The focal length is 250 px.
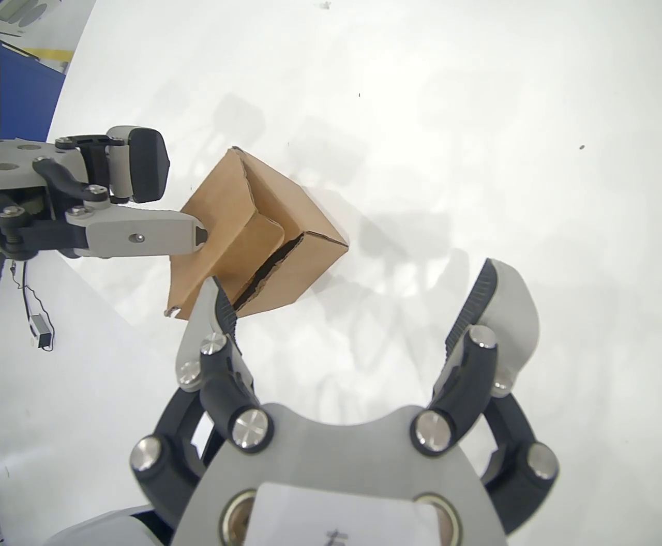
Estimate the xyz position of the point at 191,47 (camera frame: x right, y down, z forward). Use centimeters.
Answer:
(-18.9, -26.2, 28.6)

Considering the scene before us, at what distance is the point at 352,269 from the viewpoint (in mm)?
213

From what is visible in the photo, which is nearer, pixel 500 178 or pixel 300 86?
pixel 500 178

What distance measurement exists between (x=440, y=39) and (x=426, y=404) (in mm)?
296

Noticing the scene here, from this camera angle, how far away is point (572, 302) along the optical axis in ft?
0.540

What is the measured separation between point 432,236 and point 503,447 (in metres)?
0.147

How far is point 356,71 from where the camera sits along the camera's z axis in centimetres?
21.8

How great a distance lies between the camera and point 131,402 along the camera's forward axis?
0.322 m

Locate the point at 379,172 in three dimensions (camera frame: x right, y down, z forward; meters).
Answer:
(0.033, -0.072, 0.209)

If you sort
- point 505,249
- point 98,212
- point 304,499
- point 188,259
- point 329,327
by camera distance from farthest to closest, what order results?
point 329,327, point 505,249, point 188,259, point 98,212, point 304,499

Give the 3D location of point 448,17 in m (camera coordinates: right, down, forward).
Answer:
(0.088, -0.198, 0.194)

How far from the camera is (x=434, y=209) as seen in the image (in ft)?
0.638

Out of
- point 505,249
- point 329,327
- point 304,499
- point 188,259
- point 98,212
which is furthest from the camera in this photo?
point 329,327

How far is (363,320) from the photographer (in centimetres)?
20.9

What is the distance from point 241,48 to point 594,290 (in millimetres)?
393

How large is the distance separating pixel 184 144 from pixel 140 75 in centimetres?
15.7

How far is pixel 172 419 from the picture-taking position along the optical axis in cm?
6.8

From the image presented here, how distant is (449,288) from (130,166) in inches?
10.25

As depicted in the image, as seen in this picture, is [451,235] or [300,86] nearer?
[451,235]

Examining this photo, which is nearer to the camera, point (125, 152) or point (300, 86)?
point (125, 152)

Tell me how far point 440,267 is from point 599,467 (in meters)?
0.179

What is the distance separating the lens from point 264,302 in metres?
0.181

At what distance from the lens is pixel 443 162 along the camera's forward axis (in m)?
0.193
